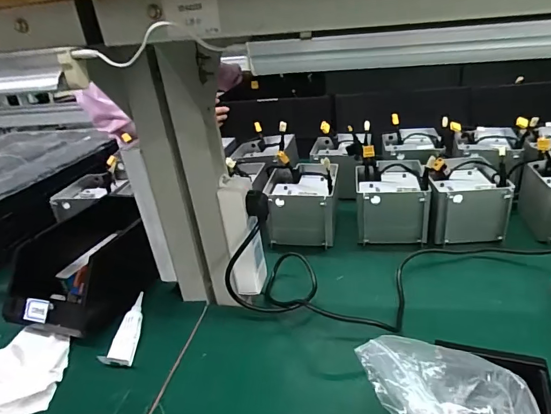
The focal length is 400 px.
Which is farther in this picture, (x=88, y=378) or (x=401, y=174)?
(x=401, y=174)

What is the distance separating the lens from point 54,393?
0.516 meters

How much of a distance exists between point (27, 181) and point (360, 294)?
72.1 cm

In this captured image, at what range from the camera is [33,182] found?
34.77 inches

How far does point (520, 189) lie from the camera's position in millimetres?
761

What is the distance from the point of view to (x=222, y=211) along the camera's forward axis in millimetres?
541

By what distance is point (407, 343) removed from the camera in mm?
357

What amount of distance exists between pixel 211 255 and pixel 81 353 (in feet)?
0.698

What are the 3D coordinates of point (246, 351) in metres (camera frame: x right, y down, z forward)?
(-0.037, 0.191, 0.532)

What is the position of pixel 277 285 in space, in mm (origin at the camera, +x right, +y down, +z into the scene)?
(4, 126, 644)

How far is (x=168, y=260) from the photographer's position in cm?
60.9

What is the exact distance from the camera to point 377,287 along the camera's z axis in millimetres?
621

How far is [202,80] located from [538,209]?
611mm

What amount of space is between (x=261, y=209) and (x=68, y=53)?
0.282 metres

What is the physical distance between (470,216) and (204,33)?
536 millimetres

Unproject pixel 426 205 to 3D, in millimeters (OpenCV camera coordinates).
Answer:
(263, -3, 678)

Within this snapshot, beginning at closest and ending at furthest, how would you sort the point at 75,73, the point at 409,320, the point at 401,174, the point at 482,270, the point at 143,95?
the point at 75,73 < the point at 143,95 < the point at 409,320 < the point at 482,270 < the point at 401,174

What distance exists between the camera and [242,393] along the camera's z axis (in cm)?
47.9

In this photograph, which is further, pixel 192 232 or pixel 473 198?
pixel 473 198

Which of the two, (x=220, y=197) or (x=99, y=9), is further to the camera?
(x=220, y=197)

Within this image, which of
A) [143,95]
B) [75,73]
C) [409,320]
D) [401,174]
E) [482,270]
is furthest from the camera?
[401,174]

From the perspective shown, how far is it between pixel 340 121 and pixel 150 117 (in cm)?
68.3

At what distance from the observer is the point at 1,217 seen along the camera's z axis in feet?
2.731
